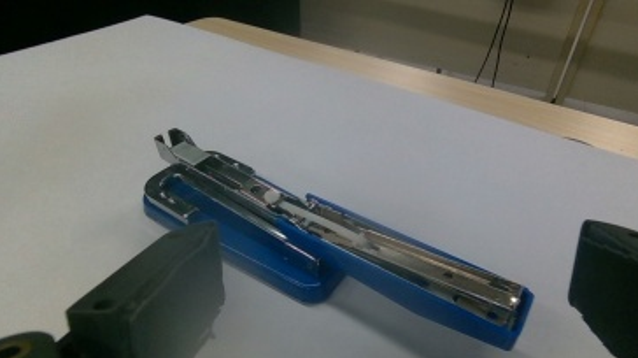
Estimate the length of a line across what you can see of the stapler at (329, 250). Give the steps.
Physical size ≈ 4.7 cm
Opposite edges: (306, 302), (348, 211)
Apparent size = √((348 − 306)² + (302 − 211)²) = 100 px
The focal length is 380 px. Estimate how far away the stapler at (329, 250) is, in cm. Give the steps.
Distance = focal length × physical size / apparent size = 380 × 4.7 / 100 = 17.9 cm
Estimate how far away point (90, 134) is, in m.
0.29
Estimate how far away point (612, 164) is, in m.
0.27
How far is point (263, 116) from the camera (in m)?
0.31
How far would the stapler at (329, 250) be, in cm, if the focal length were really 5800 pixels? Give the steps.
Distance = focal length × physical size / apparent size = 5800 × 4.7 / 100 = 272.6 cm
